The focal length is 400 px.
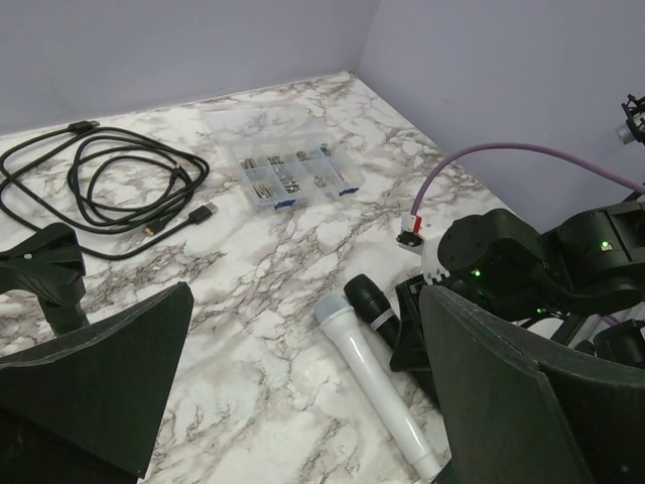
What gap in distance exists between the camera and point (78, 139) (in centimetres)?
59.8

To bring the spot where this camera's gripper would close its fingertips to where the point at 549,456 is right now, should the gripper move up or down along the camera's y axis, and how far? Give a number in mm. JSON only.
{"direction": "down", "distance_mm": 18}

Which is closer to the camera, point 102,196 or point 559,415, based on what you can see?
point 559,415

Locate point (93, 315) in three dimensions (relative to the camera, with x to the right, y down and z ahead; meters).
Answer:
(-0.266, 0.078, 0.448)

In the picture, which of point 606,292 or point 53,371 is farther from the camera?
point 606,292

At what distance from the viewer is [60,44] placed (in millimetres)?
542

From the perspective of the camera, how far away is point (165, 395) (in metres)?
0.13

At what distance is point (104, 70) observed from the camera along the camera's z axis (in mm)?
601

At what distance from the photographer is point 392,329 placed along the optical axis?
0.50 m

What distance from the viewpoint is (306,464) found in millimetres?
414

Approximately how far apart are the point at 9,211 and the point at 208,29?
41.8 centimetres

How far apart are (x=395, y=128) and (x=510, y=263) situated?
61.7cm

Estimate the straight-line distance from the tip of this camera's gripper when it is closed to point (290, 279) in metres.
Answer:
0.40

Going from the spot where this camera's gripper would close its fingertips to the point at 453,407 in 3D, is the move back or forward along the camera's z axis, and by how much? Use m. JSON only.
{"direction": "back", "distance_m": 0.035}

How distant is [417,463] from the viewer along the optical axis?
16.67 inches

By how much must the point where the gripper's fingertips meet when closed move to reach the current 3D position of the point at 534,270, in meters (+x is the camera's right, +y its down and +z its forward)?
(0.170, 0.000, 0.157)

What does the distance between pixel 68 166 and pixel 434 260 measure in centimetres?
52.5

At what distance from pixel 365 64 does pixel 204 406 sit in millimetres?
868

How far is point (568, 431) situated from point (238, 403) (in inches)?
16.50

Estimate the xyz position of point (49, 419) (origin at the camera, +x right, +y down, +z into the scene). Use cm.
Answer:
(-5.1, 3.2, 7.2)

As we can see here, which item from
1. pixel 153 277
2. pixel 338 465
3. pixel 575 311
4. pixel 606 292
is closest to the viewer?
pixel 606 292

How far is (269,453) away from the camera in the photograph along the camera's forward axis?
0.41 metres

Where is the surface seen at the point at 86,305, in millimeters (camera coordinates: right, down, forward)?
(-276, 67, 452)

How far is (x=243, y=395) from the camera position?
43.8cm

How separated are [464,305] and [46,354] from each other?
0.11 m

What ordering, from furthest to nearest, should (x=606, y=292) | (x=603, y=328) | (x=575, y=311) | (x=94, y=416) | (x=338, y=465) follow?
1. (x=603, y=328)
2. (x=338, y=465)
3. (x=575, y=311)
4. (x=606, y=292)
5. (x=94, y=416)

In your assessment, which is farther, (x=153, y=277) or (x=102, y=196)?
(x=102, y=196)
